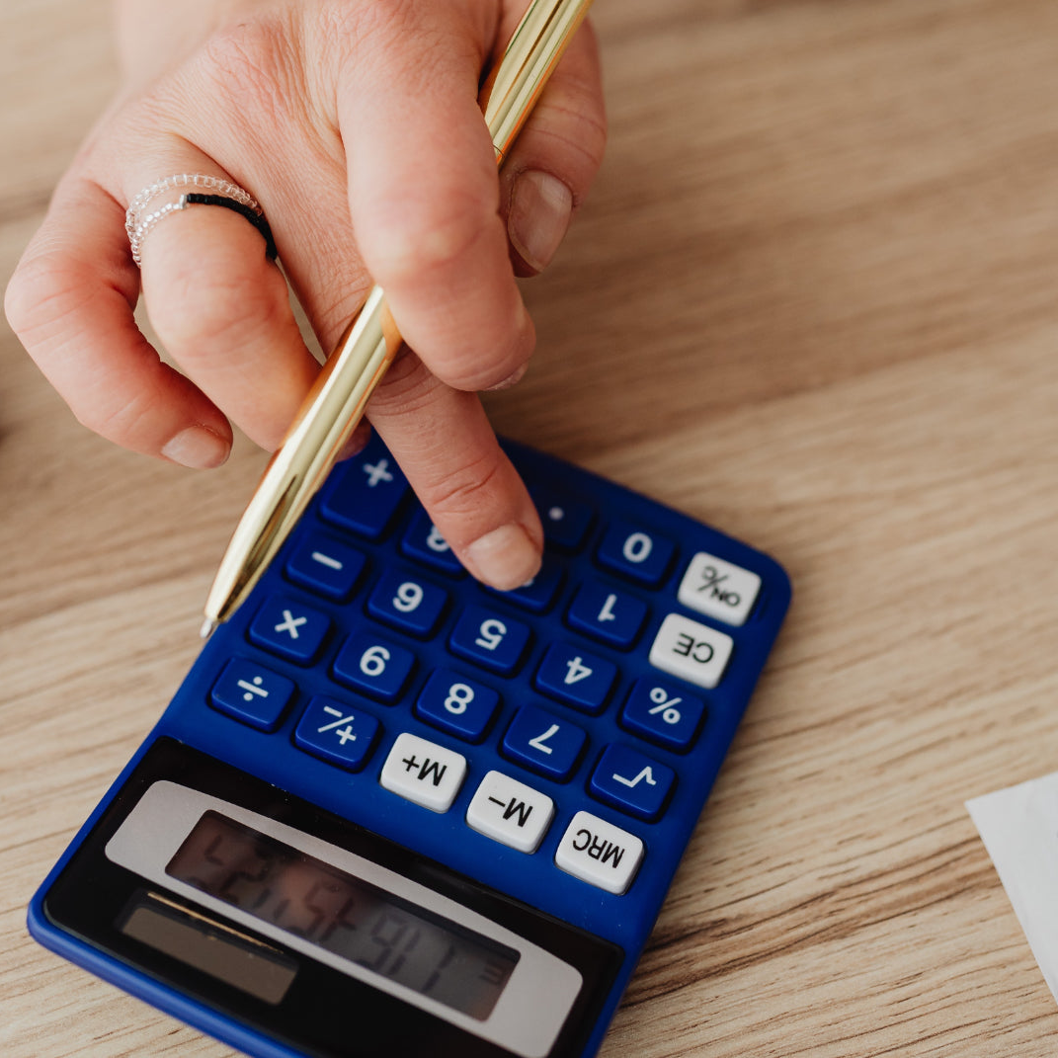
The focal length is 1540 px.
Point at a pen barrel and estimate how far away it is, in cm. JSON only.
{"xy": [305, 452], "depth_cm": 22.2}
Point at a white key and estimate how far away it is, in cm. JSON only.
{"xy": [510, 812], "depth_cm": 24.0}
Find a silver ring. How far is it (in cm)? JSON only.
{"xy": [175, 204], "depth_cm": 23.3}
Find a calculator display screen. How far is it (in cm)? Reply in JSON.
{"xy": [343, 916], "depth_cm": 23.3}
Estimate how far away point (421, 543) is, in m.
0.266
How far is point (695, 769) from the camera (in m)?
0.247
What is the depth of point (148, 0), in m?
0.304
